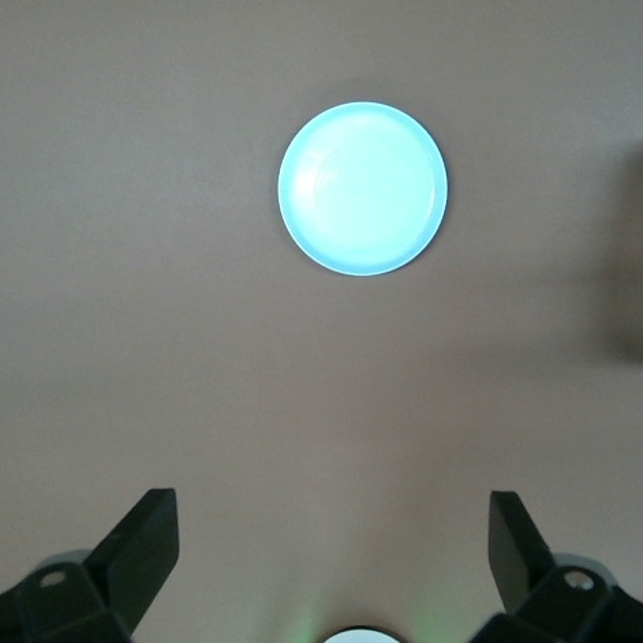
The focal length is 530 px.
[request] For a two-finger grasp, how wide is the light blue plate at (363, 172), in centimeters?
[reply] 18.4
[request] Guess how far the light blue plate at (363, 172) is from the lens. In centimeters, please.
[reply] 58.6
